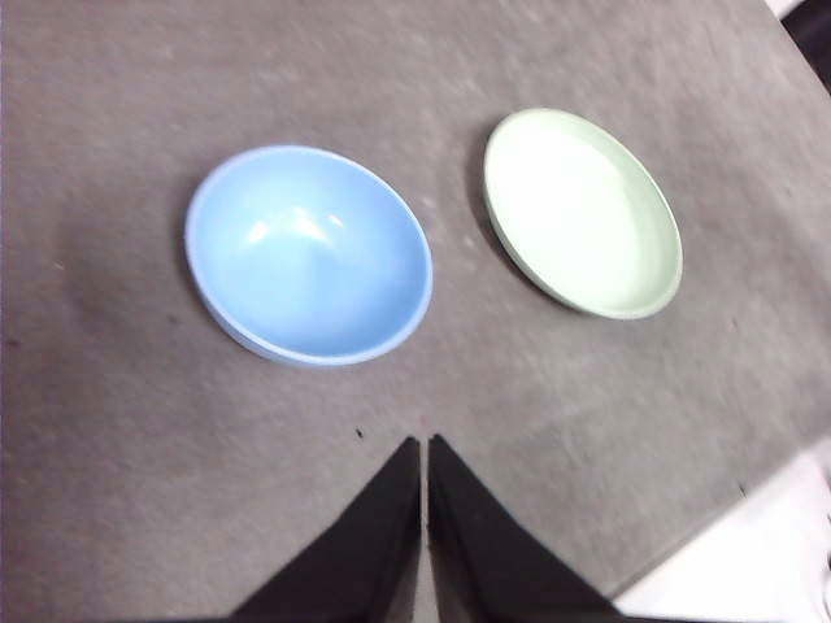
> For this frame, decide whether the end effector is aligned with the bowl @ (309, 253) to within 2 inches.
no
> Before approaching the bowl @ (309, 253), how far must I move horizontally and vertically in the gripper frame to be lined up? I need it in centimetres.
left: 7.4 centimetres / down: 2.5 centimetres
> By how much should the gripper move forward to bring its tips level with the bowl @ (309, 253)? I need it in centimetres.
25.7 centimetres
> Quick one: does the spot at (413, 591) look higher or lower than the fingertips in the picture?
lower
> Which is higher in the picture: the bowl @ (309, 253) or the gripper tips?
the bowl @ (309, 253)
